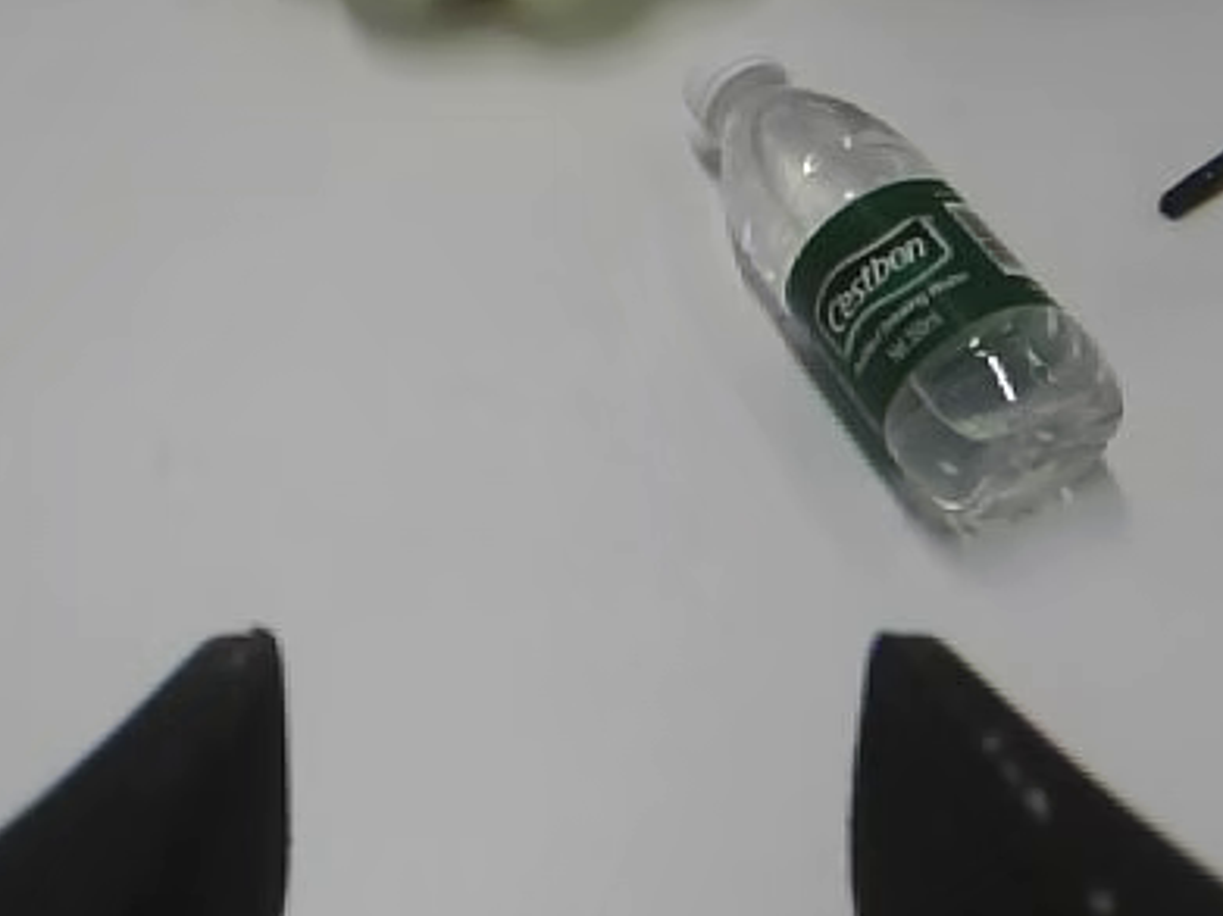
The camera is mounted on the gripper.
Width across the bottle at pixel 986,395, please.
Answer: The bottle at pixel 986,395: about 0.057m.
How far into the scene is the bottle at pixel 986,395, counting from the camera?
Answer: 0.395m from the camera.
